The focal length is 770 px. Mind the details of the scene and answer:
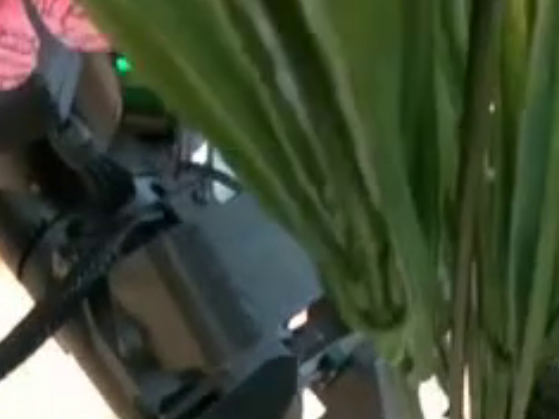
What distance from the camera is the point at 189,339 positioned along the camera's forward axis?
0.592 feet

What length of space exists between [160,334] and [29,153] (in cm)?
5.4

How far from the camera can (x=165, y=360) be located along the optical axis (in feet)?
0.637

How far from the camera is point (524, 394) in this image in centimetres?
9.2

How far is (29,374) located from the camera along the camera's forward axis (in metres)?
0.358

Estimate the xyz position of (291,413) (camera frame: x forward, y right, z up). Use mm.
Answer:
(87, 1, -23)

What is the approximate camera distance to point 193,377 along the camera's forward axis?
20.8cm

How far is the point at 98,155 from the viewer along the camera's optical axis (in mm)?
214

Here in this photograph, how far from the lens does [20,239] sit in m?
0.233

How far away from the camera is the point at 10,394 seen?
1.147 feet

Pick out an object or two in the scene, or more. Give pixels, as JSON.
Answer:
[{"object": "green stalks", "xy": [474, 201]}]

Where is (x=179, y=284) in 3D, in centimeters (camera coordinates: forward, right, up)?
(17.5, -2.2, -1.7)

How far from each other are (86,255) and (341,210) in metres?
0.136

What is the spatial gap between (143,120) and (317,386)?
6.91 inches

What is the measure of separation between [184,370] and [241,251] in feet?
0.141
